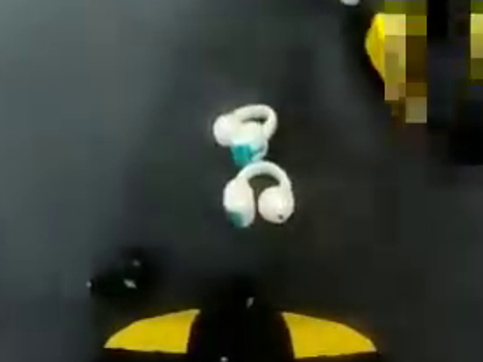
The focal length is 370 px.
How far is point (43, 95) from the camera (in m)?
0.239
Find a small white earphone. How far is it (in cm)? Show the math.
Location: (274, 202)
Opposite edges: (224, 196), (292, 190)
Span in pixels = √((292 − 224)² + (196 − 190)²) = 68 px
Real span ≈ 2.7 cm
Depth = focal length × real span / span in pixels = 370 × 2.7 / 68 = 14.7 cm
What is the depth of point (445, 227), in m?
0.126
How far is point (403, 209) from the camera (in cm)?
13.5
